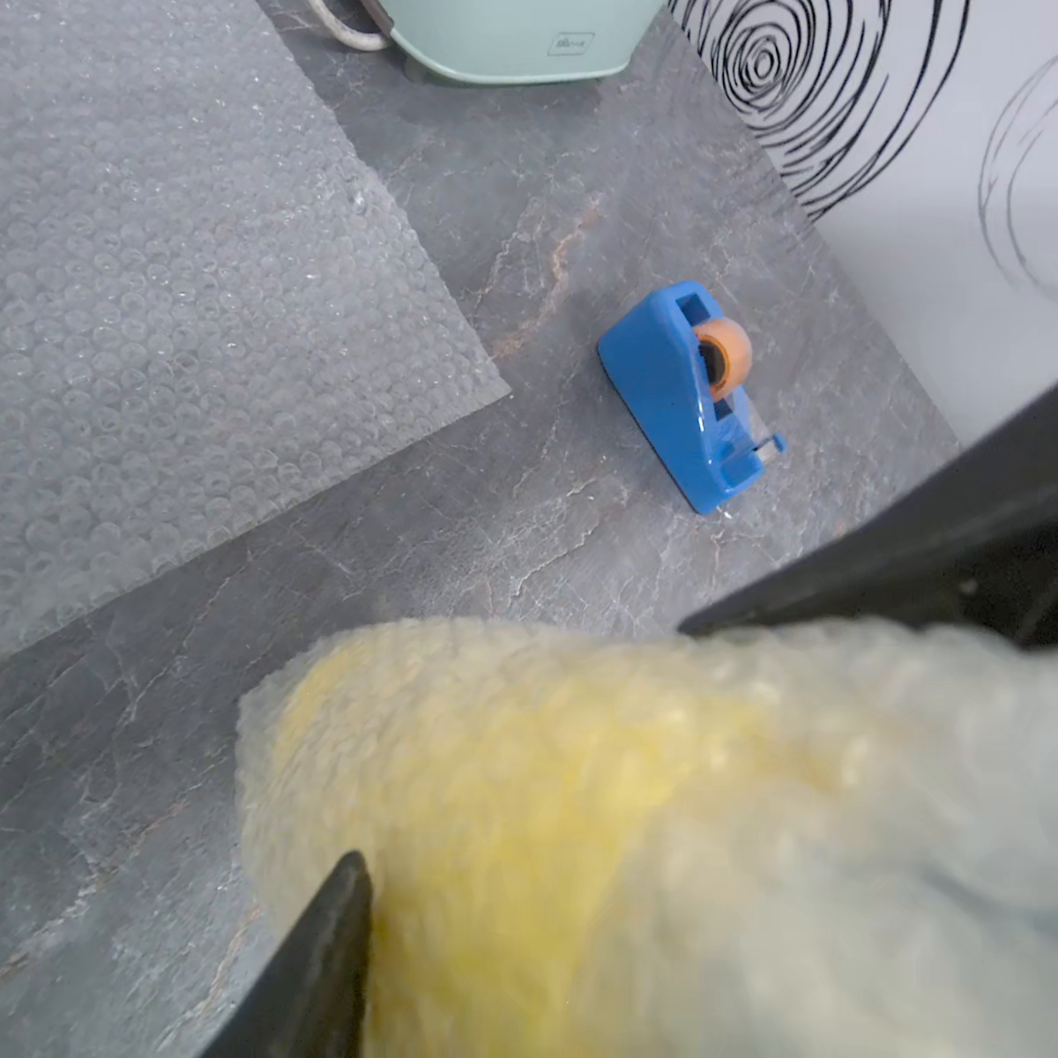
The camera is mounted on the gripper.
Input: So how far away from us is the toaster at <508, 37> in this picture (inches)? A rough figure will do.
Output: 13 inches or so.
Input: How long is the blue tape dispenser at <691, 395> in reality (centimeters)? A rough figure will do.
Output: My estimate is 11 centimeters.
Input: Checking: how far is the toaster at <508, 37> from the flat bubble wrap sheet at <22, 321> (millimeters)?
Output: Close to 292 millimeters.
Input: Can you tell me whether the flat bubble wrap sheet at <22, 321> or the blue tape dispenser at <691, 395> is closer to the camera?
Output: The flat bubble wrap sheet, it seems.
